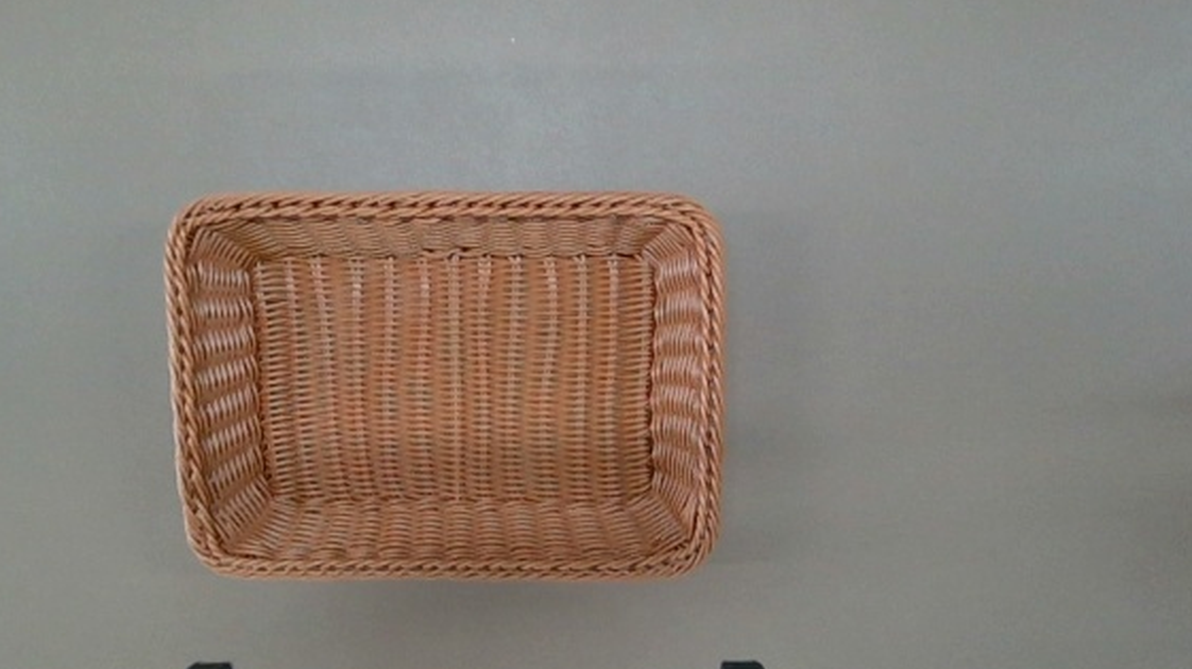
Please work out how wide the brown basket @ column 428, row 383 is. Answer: roughly 0.243 m
